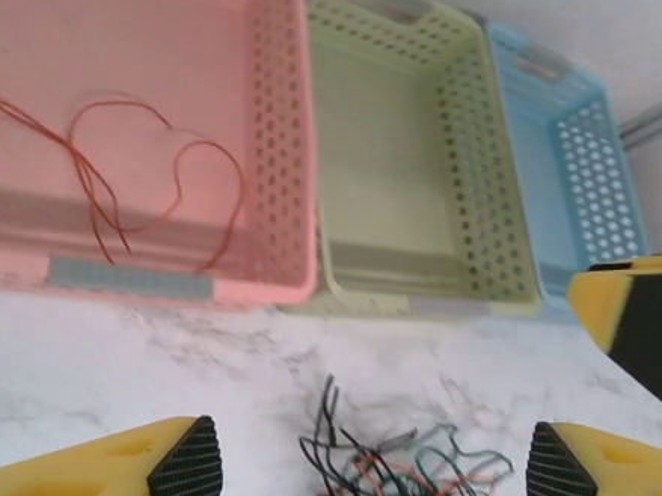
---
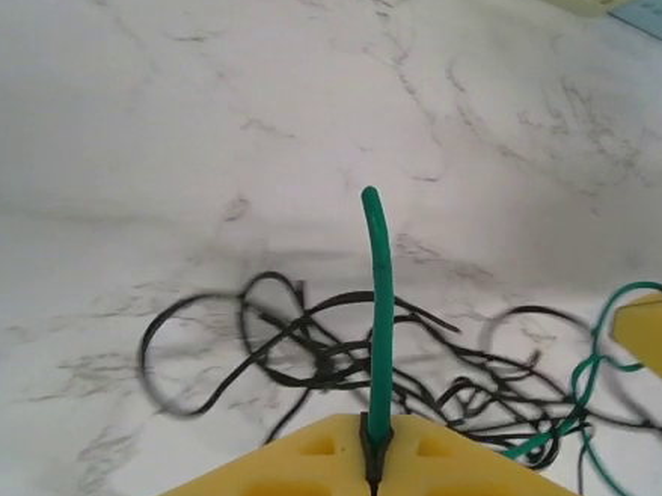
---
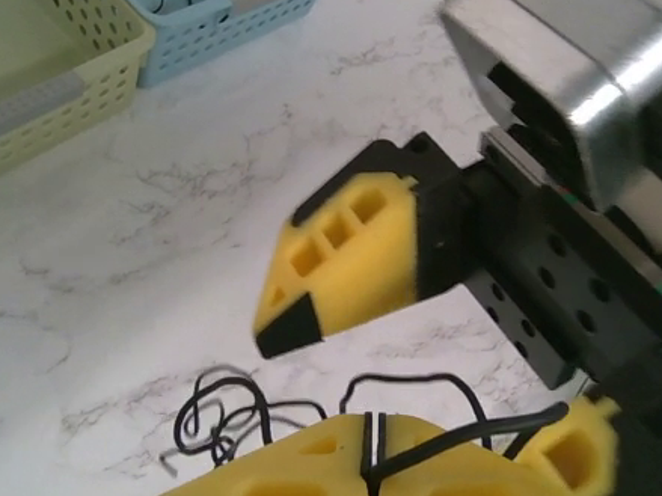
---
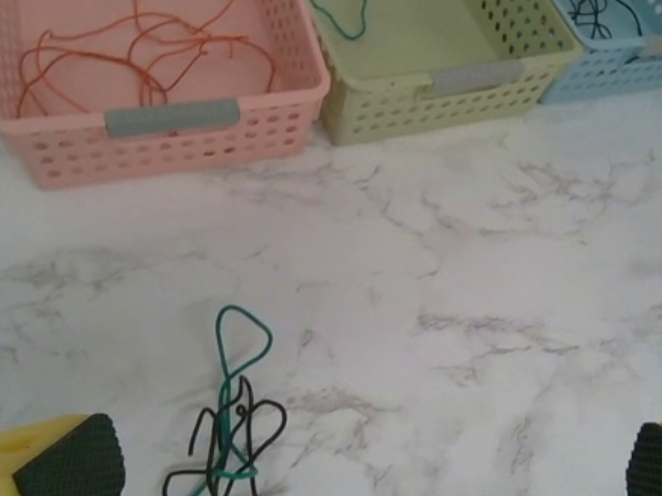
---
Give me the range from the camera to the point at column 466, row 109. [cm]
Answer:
48.8
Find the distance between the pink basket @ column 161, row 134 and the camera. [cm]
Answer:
39.6
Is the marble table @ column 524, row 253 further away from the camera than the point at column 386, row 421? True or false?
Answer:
true
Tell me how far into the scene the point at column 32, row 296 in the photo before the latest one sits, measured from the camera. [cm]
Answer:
38.3
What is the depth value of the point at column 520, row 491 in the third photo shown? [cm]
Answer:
6.7
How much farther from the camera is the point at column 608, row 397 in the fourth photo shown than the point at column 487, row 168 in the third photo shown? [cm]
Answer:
23.1
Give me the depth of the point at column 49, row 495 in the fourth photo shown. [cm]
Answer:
7.9
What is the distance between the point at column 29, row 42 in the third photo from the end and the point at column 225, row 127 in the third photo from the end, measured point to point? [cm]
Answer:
7.3
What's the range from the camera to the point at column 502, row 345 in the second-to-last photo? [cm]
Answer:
49.2
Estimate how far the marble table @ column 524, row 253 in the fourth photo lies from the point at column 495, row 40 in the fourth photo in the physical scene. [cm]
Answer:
22.3
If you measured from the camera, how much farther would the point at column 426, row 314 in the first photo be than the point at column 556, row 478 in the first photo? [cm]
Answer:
32.6
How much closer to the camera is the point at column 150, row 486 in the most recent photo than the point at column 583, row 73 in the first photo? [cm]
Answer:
31.2
